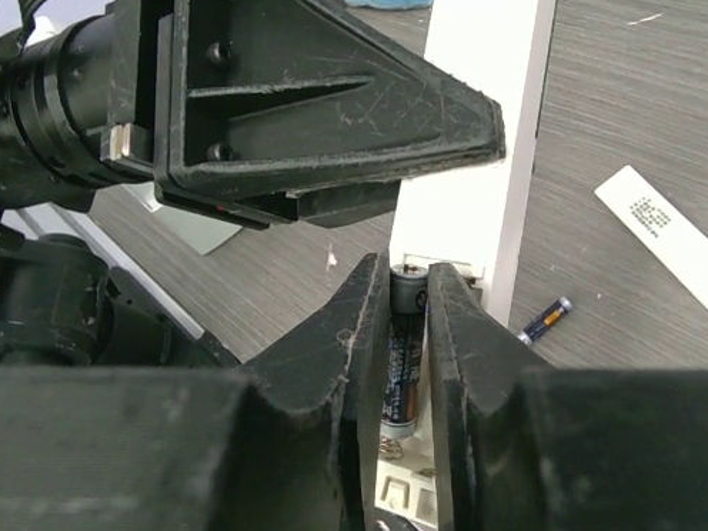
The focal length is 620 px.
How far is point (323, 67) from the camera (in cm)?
16.5
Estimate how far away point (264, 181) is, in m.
0.158
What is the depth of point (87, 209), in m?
0.263
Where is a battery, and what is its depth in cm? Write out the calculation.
Location: (408, 277)
Edge pixels: (399, 439), (410, 265)
Size in the image = sqrt((410 - 399)**2 + (439 - 265)**2) = 174 px
True size ~ 3.9 cm
Depth = focal length * true size / size in the image = 620 * 3.9 / 174 = 13.9 cm
